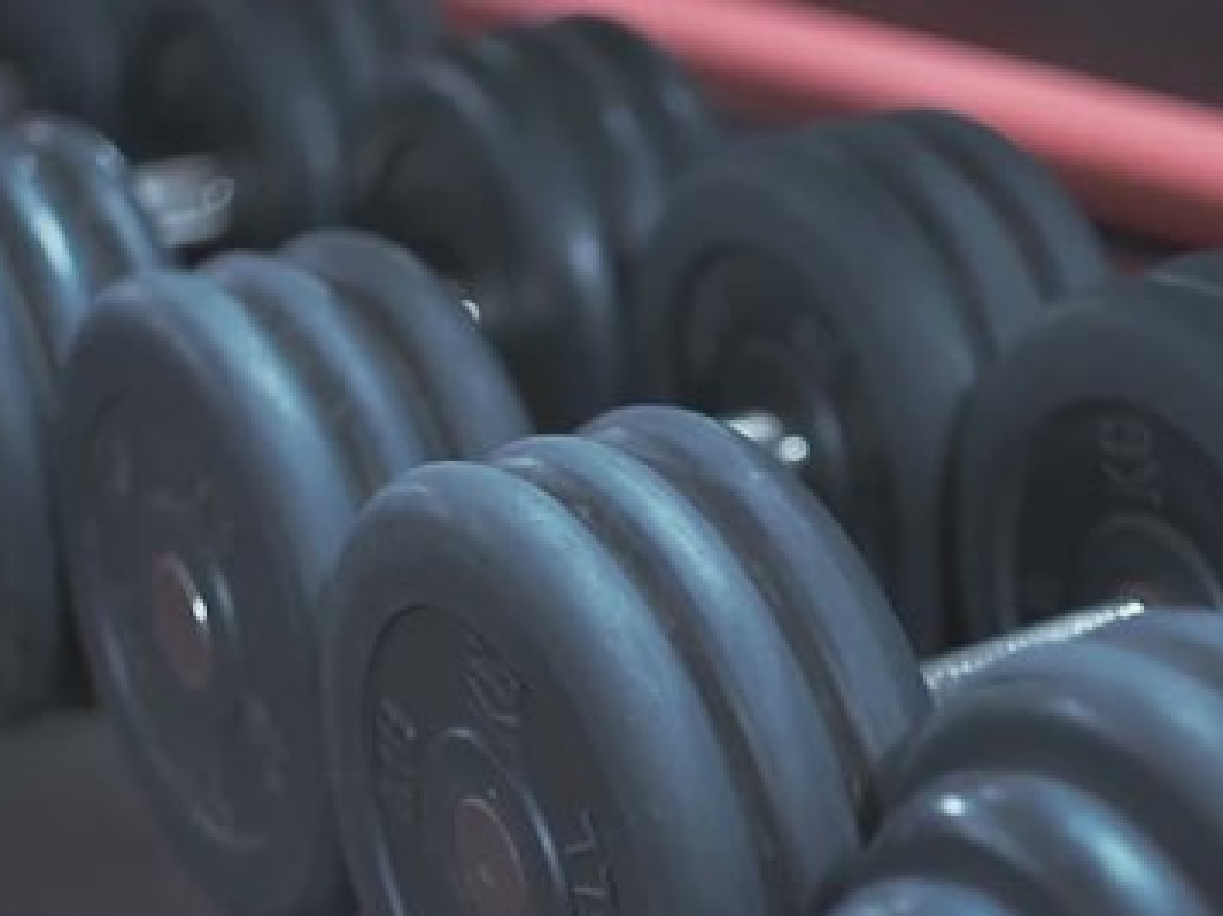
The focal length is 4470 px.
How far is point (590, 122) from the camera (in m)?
1.559
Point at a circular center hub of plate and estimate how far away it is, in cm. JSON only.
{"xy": [504, 869], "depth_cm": 120.5}
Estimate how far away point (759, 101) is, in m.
1.793
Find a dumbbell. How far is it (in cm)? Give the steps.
Position in the image: (308, 473)
Endpoints: (136, 769), (583, 18)
Apparent size = √((583 − 136)² + (769 − 18)²) = 874 px
Real size ≈ 26.6 cm
Depth = focal length × real size ÷ apparent size = 4470 × 26.6 ÷ 874 = 136.0 cm
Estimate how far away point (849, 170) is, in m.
1.426
